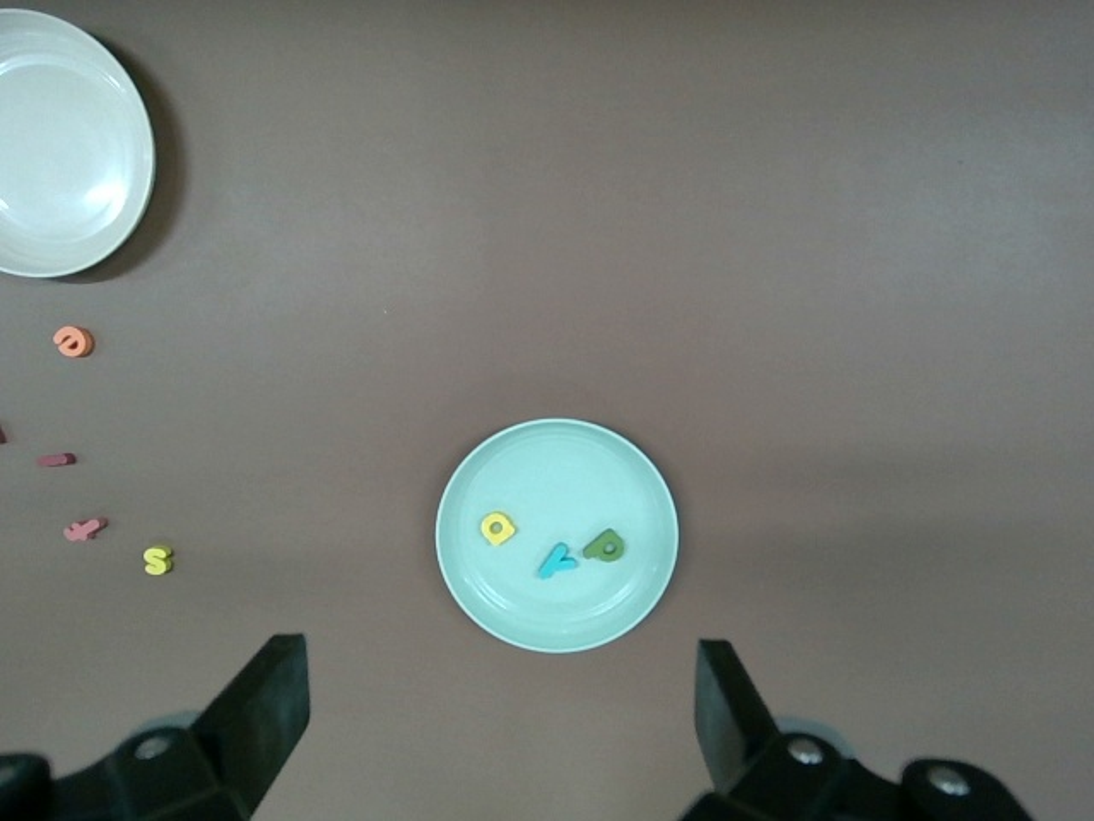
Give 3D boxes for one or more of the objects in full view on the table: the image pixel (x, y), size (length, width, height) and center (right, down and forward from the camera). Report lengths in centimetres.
1. turquoise plate: [554, 536], [19.4, 19.1, 1.9], [0.8, 10.4, 55.3] cm

